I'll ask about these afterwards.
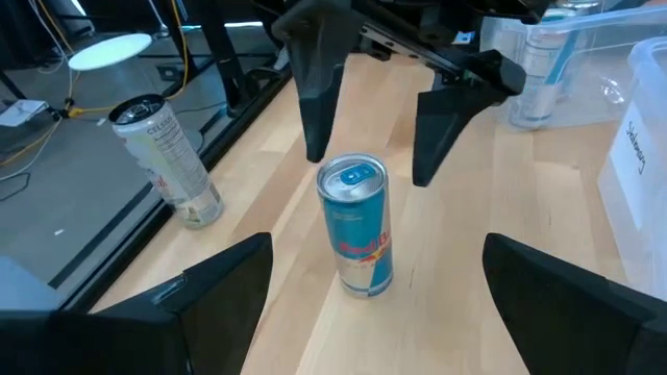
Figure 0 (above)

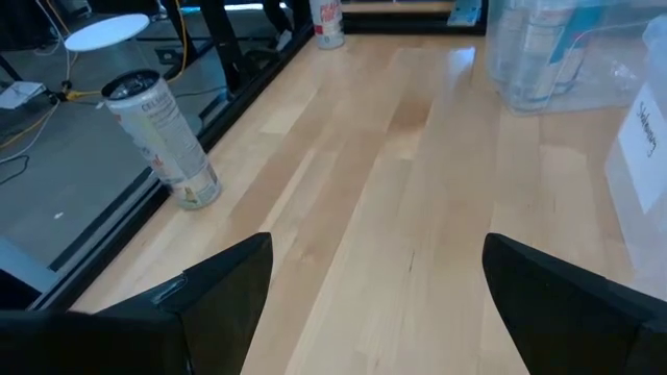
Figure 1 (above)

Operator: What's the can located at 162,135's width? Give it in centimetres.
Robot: About 5.6cm
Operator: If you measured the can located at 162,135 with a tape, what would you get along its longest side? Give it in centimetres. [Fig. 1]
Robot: About 16.0cm
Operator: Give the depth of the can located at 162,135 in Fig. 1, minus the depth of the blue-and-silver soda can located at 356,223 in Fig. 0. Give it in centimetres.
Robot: 9.1cm
